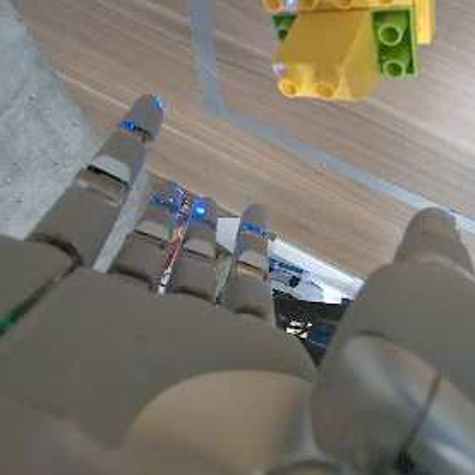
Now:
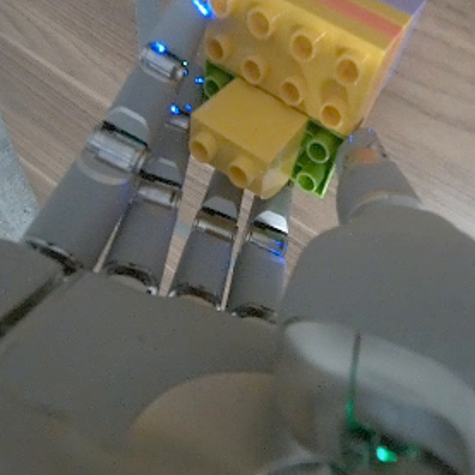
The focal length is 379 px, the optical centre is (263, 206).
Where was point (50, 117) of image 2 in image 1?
[83, 26]
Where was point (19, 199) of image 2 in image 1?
[67, 114]
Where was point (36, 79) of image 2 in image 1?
out of view
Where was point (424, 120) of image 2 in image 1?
out of view
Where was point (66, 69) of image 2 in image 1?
out of view
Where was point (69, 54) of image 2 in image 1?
out of view
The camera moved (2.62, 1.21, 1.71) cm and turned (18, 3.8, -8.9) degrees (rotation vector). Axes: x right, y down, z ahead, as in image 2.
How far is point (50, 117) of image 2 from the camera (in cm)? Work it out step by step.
Match in image 1: (83, 26)
Lens distortion: small, but non-square pixels can throw off triangulation
Depth ≈ 35.2 cm
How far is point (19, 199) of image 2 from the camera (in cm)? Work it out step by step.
Match in image 1: (67, 114)
Lens distortion: small, but non-square pixels can throw off triangulation
Depth ≈ 50.1 cm
